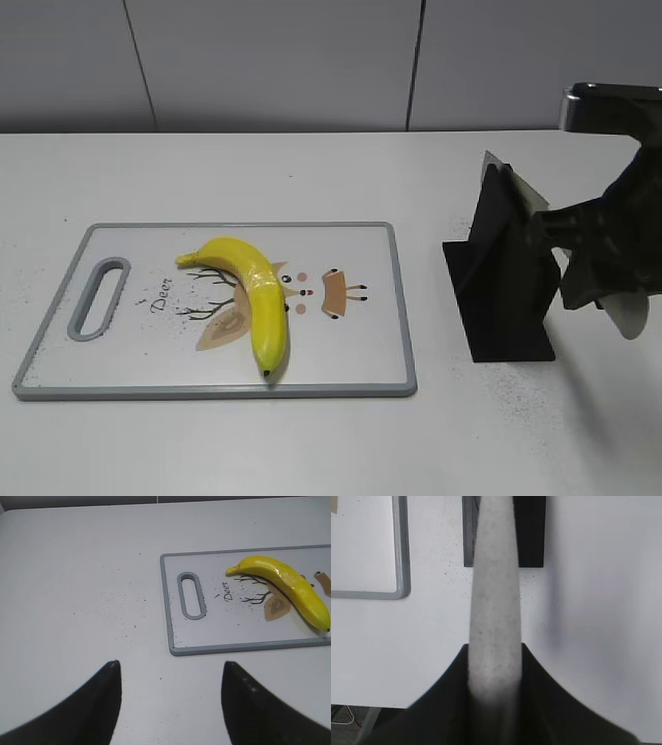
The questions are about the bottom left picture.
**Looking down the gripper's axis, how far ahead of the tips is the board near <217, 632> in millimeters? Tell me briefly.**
257 mm in the pointing direction.

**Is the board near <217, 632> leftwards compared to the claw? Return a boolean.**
False

